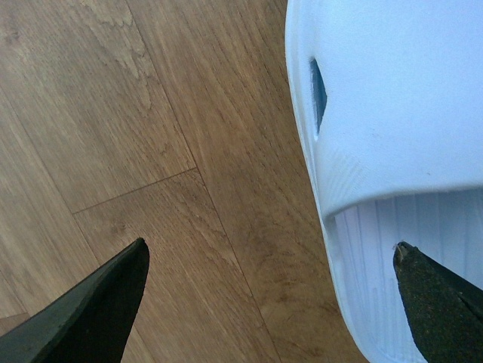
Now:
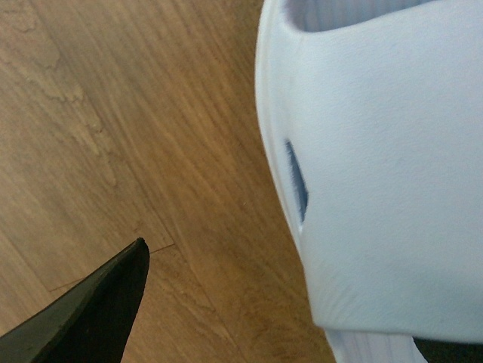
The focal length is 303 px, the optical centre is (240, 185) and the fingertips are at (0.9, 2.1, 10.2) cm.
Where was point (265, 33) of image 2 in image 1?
out of view
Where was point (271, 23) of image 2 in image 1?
out of view
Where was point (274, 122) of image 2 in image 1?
[301, 45]
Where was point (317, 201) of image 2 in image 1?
[335, 99]
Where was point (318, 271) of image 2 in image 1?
[330, 161]
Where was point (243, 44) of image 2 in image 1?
out of view
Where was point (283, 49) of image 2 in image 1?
out of view
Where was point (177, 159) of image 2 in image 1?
[209, 84]
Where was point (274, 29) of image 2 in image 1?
out of view
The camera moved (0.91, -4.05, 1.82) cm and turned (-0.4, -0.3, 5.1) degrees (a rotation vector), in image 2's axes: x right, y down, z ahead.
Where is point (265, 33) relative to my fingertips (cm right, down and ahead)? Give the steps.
In image 1: out of view, so can't triangulate
Depth by eye ≈ 10.0 cm
Right of the camera = (x - centre x) × depth / focal length = (265 - 240) × 10.0 / 303 = 0.8 cm
Down from the camera = (y - centre y) × depth / focal length = (33 - 185) × 10.0 / 303 = -5.0 cm
From the fingertips = (right, down, depth) - fingertips = (0.8, -5.0, 10.0) - (0.9, 2.1, 10.2) = (-0.1, -7.1, -0.2) cm
If I closed now, would that point be between the fingertips? no
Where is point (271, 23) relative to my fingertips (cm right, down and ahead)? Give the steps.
In image 1: out of view, so can't triangulate
Depth by eye ≈ 9.4 cm
Right of the camera = (x - centre x) × depth / focal length = (271 - 240) × 9.4 / 303 = 1.0 cm
Down from the camera = (y - centre y) × depth / focal length = (23 - 185) × 9.4 / 303 = -5.0 cm
From the fingertips = (right, down, depth) - fingertips = (1.0, -5.0, 9.4) - (0.9, 2.1, 10.2) = (0.1, -7.1, -0.8) cm
If I closed now, would that point be between the fingertips? no
